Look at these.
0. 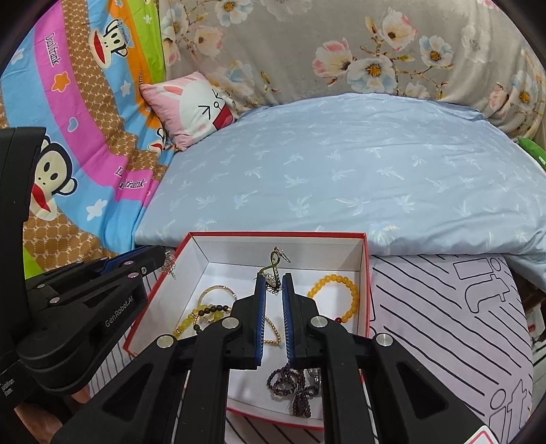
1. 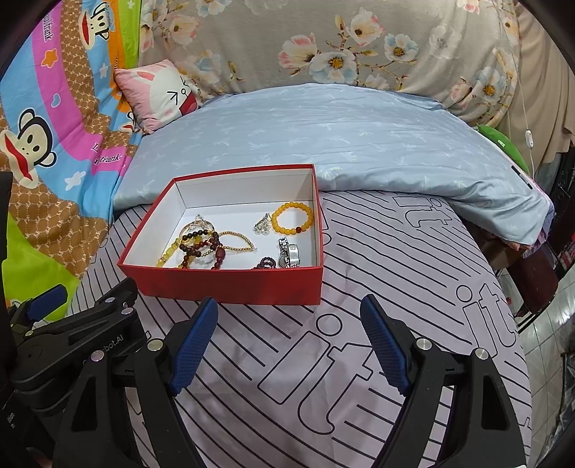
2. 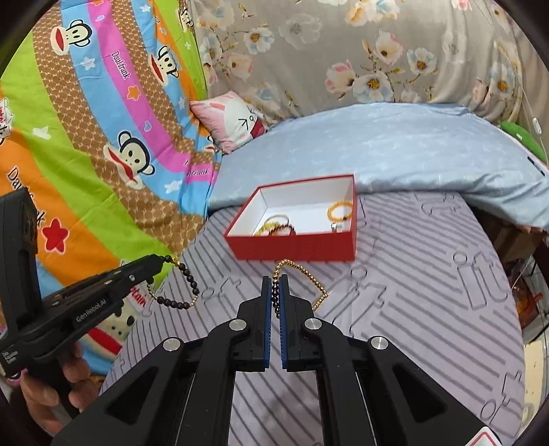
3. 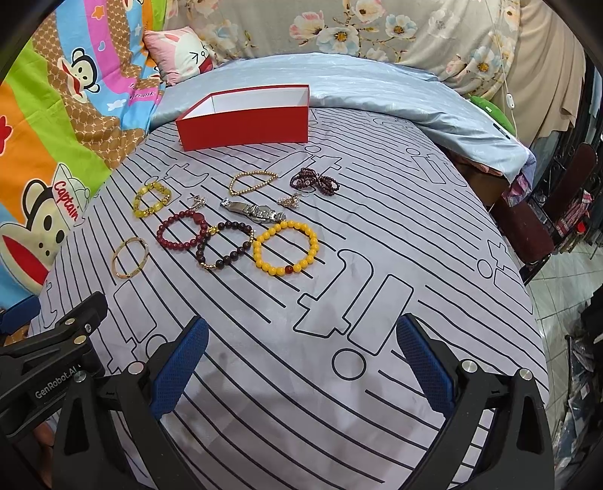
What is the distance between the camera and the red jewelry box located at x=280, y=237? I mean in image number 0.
I'd say 237 millimetres.
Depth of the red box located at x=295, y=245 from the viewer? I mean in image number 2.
Roughly 334 millimetres.
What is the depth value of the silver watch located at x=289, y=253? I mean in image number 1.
It's about 249 millimetres away.
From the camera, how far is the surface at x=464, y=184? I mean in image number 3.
Its depth is about 298 millimetres.
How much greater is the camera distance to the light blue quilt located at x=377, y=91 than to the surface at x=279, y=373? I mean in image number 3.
372 millimetres more distance.
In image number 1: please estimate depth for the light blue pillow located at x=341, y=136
Somewhere near 453 millimetres.
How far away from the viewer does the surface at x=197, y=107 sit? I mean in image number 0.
I'd say 707 millimetres.
